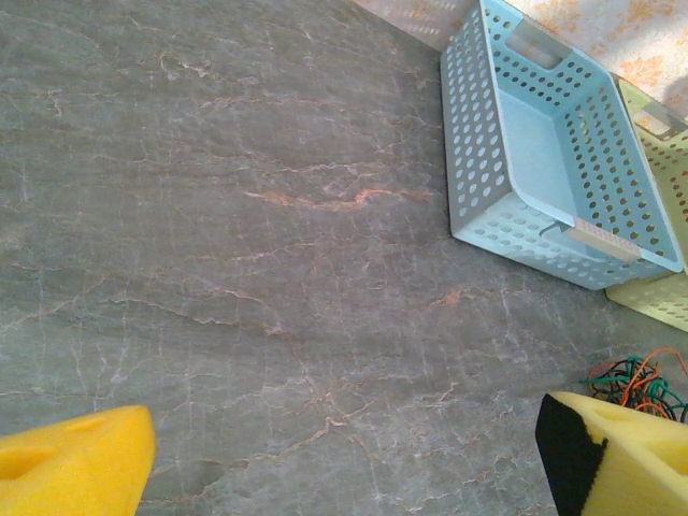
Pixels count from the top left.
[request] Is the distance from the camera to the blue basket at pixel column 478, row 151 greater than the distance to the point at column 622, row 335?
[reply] no
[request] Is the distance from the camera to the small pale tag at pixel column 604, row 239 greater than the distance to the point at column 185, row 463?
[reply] yes
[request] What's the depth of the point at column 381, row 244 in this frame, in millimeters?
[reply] ~343 millimeters
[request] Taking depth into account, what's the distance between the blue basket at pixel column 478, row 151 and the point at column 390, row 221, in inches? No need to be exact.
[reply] ~4 inches
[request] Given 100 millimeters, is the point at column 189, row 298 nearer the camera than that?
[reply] no
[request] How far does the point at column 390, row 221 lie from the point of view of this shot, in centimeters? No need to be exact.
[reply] ~36 centimeters
